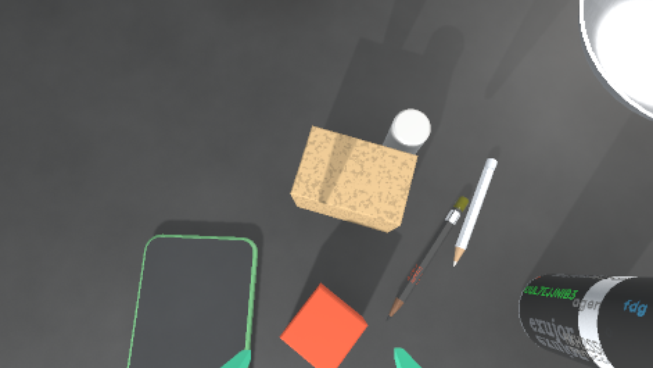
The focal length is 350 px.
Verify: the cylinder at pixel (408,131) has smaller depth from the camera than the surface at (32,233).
Yep.

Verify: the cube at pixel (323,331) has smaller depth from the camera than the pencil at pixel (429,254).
Yep.

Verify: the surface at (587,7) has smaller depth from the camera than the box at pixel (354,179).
Nope.

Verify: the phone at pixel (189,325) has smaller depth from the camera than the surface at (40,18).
Yep.

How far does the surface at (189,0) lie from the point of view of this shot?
29.8 cm.

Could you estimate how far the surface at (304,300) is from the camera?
24.1 cm.

